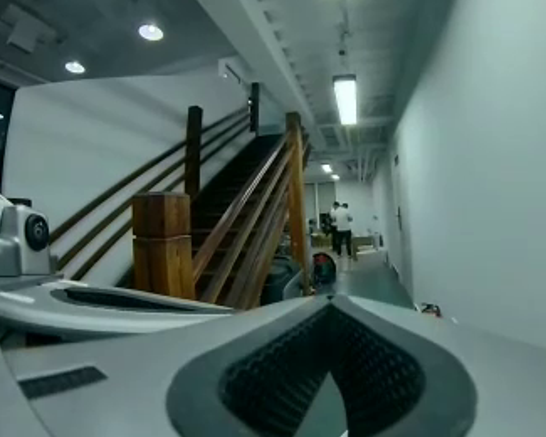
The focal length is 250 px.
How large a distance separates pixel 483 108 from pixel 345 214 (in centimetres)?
492.2

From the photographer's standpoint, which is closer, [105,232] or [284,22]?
[284,22]

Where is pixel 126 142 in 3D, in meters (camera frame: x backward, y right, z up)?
(-2.458, -1.511, 0.719)

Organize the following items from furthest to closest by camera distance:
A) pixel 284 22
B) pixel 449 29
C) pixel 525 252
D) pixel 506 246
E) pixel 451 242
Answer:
1. pixel 284 22
2. pixel 451 242
3. pixel 449 29
4. pixel 506 246
5. pixel 525 252

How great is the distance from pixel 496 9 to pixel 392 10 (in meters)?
1.139

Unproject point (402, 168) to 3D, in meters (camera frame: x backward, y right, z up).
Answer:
(-2.735, 1.536, 0.576)

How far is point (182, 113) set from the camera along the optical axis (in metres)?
3.262

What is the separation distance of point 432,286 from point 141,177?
2.984 meters

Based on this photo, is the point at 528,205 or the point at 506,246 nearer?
the point at 528,205

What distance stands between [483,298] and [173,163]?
10.769 feet

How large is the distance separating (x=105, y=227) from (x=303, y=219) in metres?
2.042

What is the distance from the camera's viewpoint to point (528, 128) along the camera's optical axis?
0.485m

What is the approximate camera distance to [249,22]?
1.383 metres

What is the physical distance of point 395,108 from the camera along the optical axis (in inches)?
107.67

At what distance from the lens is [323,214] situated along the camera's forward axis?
228.13 inches

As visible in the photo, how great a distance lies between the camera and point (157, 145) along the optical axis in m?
2.866

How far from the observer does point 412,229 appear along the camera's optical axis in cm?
248.1

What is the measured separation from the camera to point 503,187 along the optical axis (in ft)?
2.252

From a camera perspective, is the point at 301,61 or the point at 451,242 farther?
the point at 301,61

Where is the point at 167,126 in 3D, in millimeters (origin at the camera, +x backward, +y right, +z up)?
(-2997, -1328, 1069)

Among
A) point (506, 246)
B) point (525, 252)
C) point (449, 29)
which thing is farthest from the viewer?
point (449, 29)

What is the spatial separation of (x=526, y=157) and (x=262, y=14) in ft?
5.979

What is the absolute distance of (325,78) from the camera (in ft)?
7.875
